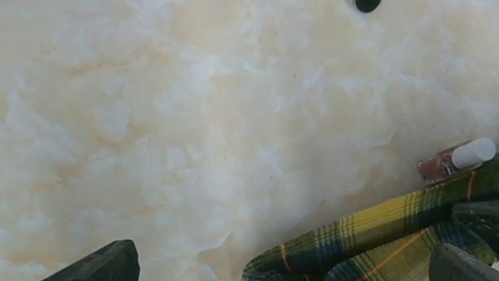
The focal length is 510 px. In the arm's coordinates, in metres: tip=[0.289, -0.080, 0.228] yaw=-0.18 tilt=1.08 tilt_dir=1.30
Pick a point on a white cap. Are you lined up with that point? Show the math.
White cap: at (477, 151)
Where the gripper would land, going straight down: (229, 279)
Error right in the picture ~ 0.154 m
Error up in the picture ~ 0.082 m
Picture right, in the arm's axes = (cos(yaw), sin(yaw)) = (cos(-0.18), sin(-0.18)) = (0.984, -0.179)
Picture up, in the arm's axes = (-sin(yaw), cos(yaw)) = (0.179, 0.984)
Move = error right * picture right + error up * picture up = 0.154 * (0.984, -0.179) + 0.082 * (0.179, 0.984) = (0.166, 0.053) m
New position = tip + move = (0.289, -0.080) + (0.166, 0.053) = (0.455, -0.027) m
Length of the move = sqrt(0.166**2 + 0.053**2) = 0.174 m
Lined up (within 0.02 m)? 0.174 >= 0.02, so no
